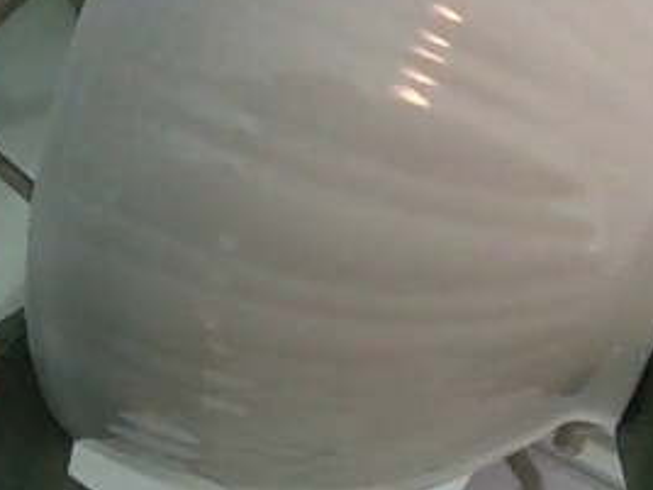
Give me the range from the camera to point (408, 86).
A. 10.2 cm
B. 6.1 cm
A.
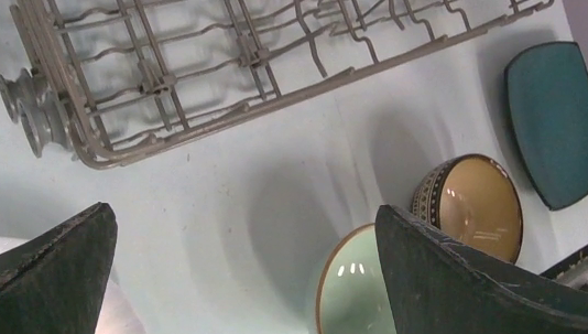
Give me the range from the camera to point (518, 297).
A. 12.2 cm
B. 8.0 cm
B.
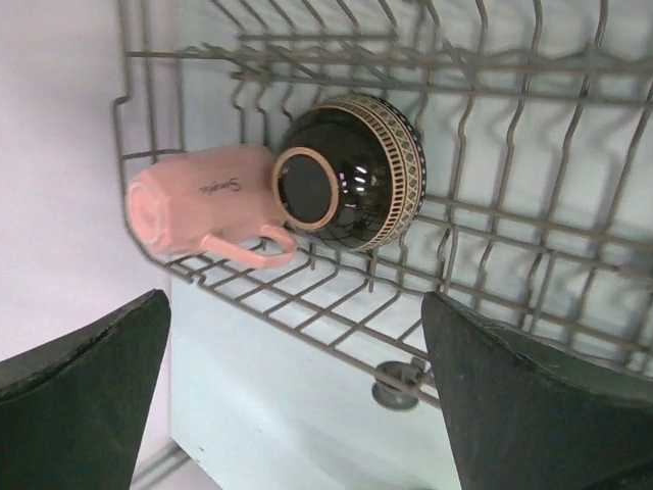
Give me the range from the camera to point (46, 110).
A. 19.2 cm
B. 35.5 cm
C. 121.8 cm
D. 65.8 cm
B.
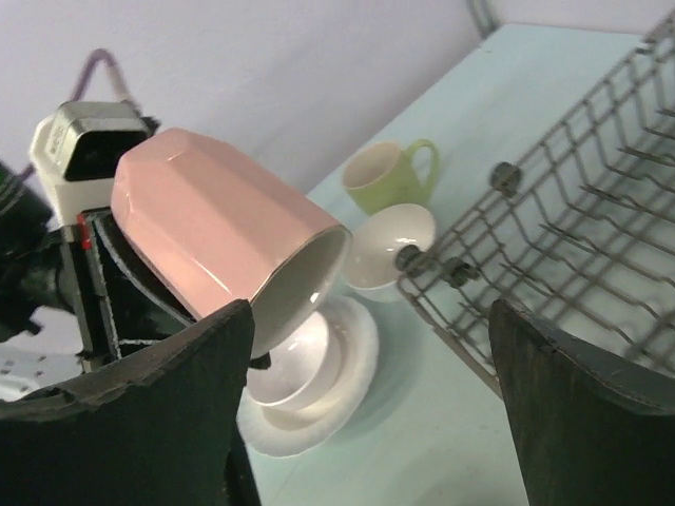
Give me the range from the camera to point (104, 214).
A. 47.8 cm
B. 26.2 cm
B.
